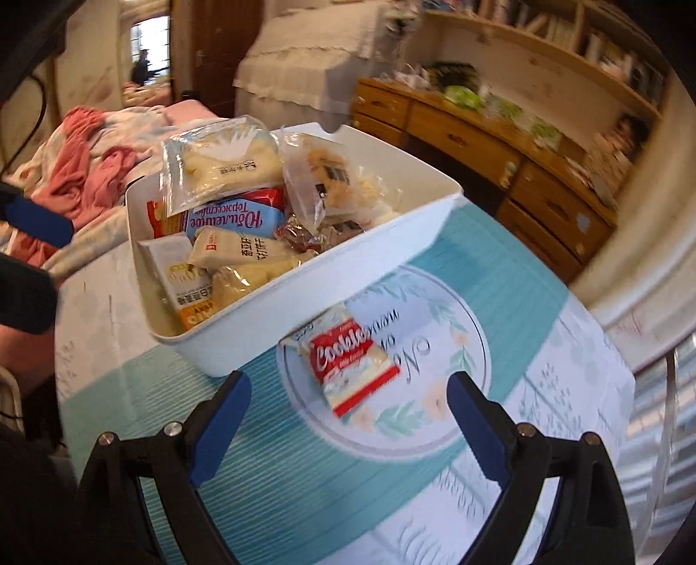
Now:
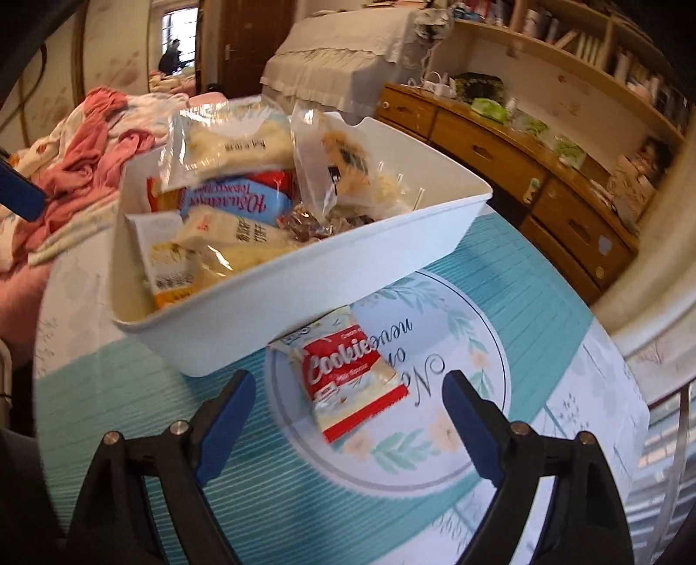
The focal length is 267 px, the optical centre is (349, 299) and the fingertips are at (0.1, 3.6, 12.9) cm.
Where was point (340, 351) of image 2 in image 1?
[340, 341]
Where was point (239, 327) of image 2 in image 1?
[256, 332]
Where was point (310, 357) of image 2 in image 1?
[316, 348]
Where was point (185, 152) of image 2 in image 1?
[183, 177]
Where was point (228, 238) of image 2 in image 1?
[235, 254]
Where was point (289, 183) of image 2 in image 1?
[280, 198]
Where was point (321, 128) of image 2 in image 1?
[305, 148]
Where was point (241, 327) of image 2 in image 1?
[258, 332]
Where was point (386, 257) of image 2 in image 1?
[372, 261]
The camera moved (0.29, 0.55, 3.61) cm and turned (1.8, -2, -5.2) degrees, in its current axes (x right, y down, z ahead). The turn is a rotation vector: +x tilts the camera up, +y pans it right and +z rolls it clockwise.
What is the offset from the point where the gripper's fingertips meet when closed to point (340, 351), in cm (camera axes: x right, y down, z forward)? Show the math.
In image 1: (340, 341)
Lens distortion: small
Without the rotation = (340, 341) rotated by (-1.8, 2, 5.2) degrees = (345, 349)
Parallax in x = 345 − 340 = 5 px, too small to triangulate
Depth by eye ≈ 17.5 cm
Right of the camera = (x − centre x) × depth ÷ focal length = (340 − 349) × 17.5 ÷ 267 = -0.6 cm
Down from the camera = (y − centre y) × depth ÷ focal length = (351 − 299) × 17.5 ÷ 267 = 3.4 cm
From the fingertips = (right, down, depth) − fingertips = (-0.6, 3.4, 17.5) − (0.1, 3.6, 12.9) = (-0.7, -0.2, 4.6) cm
Between the fingers? no
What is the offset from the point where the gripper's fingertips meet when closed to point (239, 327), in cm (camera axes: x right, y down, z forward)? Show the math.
In image 1: (256, 332)
Lens distortion: too large to triangulate
Depth by eye ≈ 13.8 cm
Right of the camera ≈ -6.1 cm
Down from the camera ≈ 1.6 cm
From the fingertips = (right, down, depth) − fingertips = (-6.1, 1.6, 13.8) − (0.1, 3.6, 12.9) = (-6.2, -2.0, 0.9) cm
Between the fingers? no
